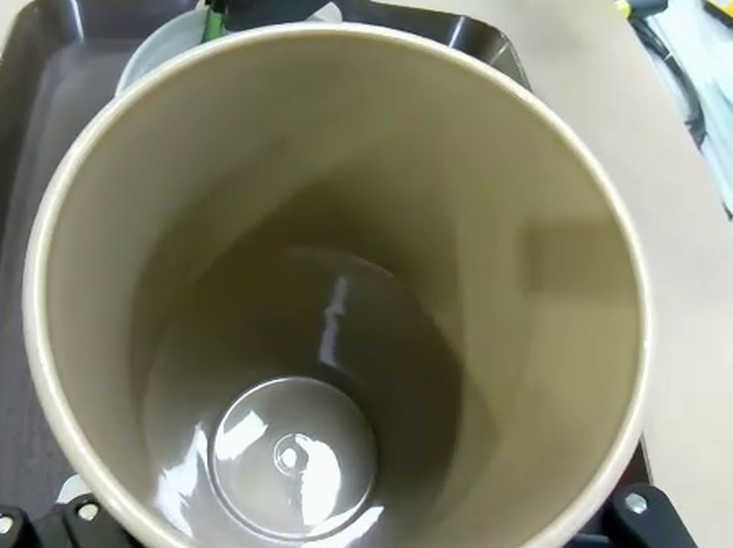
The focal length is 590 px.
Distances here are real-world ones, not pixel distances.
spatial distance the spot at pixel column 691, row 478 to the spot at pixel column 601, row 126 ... 22.8 cm
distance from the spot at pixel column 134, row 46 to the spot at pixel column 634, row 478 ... 33.1 cm
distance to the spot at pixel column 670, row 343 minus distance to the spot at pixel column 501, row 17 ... -9.9 cm
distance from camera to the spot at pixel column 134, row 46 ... 29.5 cm
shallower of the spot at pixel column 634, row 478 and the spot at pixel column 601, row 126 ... The spot at pixel column 634, row 478
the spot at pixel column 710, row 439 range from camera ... 27.4 cm
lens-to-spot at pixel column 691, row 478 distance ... 26.1 cm
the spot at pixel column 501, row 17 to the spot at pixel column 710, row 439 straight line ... 31.4 cm
